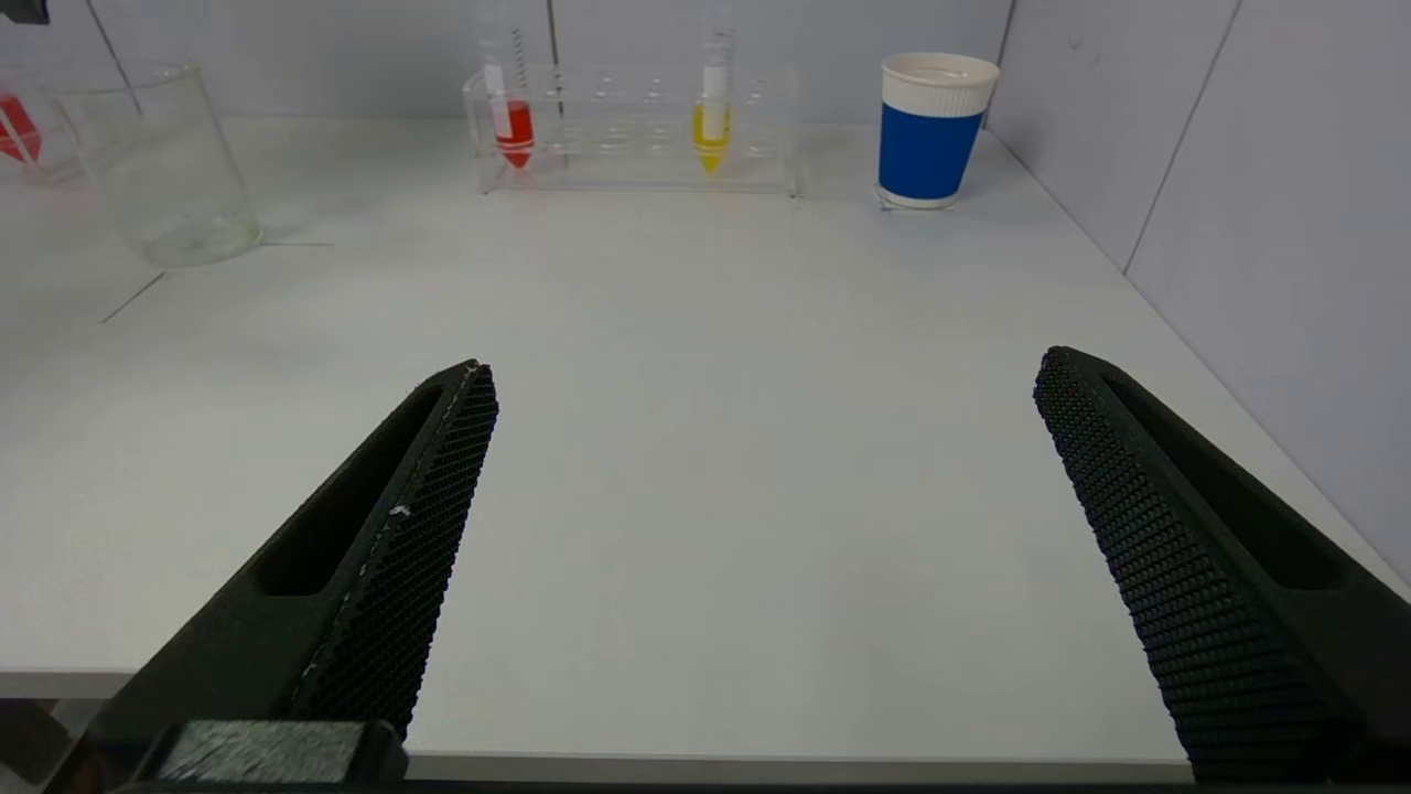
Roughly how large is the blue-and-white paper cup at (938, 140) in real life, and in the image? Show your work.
True size ≈ 10.7 cm
Edges: (936, 208), (941, 54)
Size in the image = √((941 − 936)² + (208 − 54)²) = 154 px
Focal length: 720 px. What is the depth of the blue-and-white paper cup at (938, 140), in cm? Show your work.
Distance = focal length × true size / size in the image = 720 × 10.7 / 154 = 50.0 cm
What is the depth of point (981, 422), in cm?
33.0
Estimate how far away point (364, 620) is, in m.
0.077
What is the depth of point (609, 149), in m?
0.577
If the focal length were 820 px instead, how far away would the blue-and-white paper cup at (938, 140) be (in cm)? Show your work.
Distance = focal length × true size / size in the image = 820 × 10.7 / 154 = 57.0 cm
